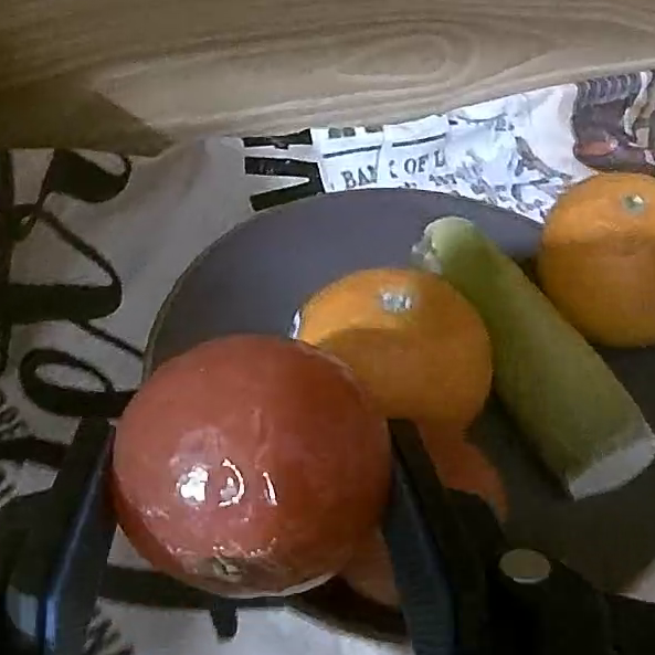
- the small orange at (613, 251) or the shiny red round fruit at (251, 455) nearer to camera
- the shiny red round fruit
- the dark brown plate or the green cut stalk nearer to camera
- the green cut stalk
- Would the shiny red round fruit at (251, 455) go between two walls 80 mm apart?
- yes
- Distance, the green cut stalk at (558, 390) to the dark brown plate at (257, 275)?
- 117 mm
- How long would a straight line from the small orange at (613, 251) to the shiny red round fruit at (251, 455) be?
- 164 mm
